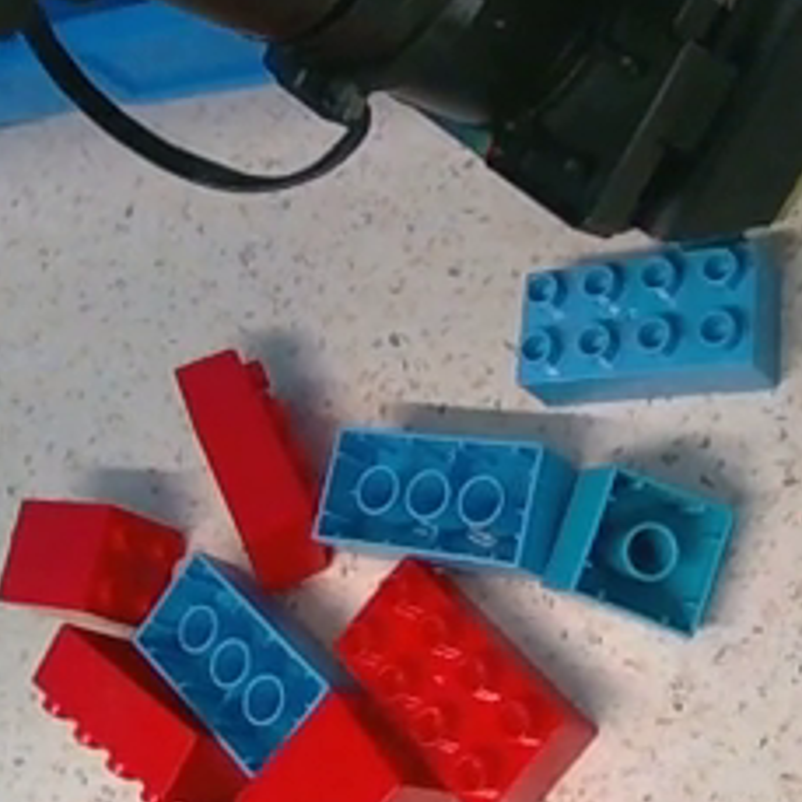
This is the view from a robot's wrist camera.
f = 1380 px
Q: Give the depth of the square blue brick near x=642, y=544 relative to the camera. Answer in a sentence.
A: The square blue brick near x=642, y=544 is at a depth of 32.4 centimetres.
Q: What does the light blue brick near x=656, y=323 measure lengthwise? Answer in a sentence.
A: The overall length of the light blue brick near x=656, y=323 works out to 6.5 centimetres.
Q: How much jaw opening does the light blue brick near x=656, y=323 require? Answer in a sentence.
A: The width across the light blue brick near x=656, y=323 works out to 3.5 centimetres.
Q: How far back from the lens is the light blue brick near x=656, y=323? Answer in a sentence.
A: The estimated depth of the light blue brick near x=656, y=323 from the camera is 33.5 centimetres.
